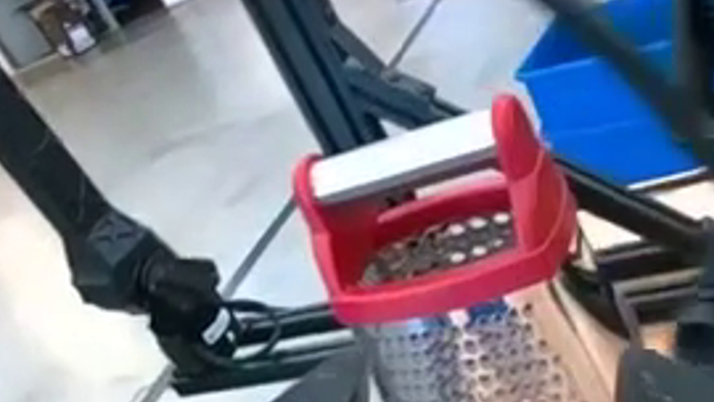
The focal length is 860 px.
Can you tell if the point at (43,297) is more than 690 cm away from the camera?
No.
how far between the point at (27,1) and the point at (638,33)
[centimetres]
424 cm.
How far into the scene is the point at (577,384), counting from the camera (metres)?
0.38 m.
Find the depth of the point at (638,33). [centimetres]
230 cm.
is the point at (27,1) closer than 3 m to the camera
No.
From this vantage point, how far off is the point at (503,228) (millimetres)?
417 mm.
